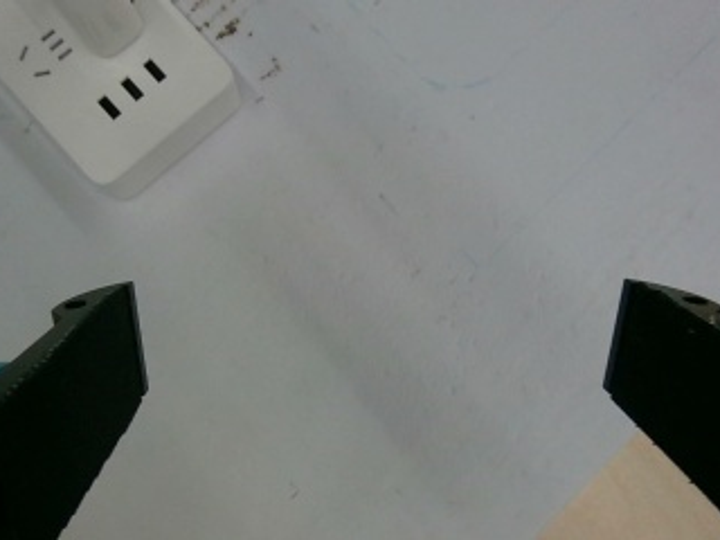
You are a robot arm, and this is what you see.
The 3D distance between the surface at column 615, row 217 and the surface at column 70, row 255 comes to 11.6 in.
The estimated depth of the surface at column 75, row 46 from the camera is 8.8 in.
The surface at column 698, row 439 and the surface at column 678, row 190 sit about 10.0 in from each other.
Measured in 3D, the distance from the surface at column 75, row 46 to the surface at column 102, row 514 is 9.0 in.
